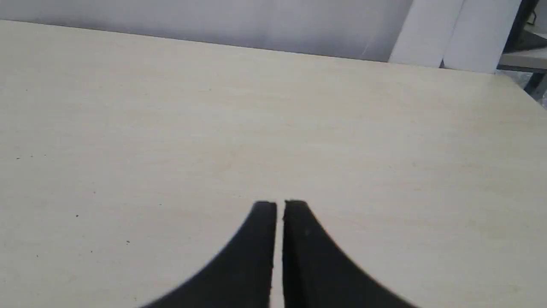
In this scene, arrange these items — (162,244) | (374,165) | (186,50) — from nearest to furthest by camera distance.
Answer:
(162,244), (374,165), (186,50)

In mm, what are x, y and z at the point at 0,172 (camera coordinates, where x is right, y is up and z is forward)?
(-254, -25, 356)

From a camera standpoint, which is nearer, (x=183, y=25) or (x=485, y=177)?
(x=485, y=177)

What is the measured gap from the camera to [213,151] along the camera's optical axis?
0.429 m

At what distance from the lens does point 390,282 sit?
0.318 m

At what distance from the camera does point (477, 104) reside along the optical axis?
2.093 feet

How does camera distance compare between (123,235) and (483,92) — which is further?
(483,92)

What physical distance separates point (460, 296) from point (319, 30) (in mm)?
526

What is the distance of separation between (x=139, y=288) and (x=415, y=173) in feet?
1.057

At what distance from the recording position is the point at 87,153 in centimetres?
39.5

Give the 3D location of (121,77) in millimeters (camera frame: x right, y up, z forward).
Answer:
(-212, 94, 535)

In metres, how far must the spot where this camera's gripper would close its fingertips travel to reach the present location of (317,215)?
0.255

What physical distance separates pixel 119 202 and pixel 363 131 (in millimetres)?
315

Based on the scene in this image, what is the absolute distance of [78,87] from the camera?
49.8 centimetres

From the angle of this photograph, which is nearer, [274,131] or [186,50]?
[274,131]

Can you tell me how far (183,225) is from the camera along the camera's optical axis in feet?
1.100

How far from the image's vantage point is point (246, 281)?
0.232 feet

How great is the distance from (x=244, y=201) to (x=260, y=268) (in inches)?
11.66

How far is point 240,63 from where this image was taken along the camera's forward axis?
634 millimetres

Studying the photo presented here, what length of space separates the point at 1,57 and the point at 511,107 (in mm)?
791

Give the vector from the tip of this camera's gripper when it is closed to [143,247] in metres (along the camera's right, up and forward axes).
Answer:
(-0.107, -0.057, 0.189)

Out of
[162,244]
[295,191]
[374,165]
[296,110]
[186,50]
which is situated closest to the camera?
[162,244]

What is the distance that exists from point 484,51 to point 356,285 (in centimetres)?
80.2

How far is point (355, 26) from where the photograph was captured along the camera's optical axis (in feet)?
2.340

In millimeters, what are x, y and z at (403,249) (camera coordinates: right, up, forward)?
(118, -95, 350)

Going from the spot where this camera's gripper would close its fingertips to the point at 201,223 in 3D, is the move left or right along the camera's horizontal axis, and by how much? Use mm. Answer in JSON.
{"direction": "left", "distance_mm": 66}

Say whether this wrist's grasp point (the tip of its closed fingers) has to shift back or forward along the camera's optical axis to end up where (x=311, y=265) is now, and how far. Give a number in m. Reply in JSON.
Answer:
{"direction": "back", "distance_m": 0.043}
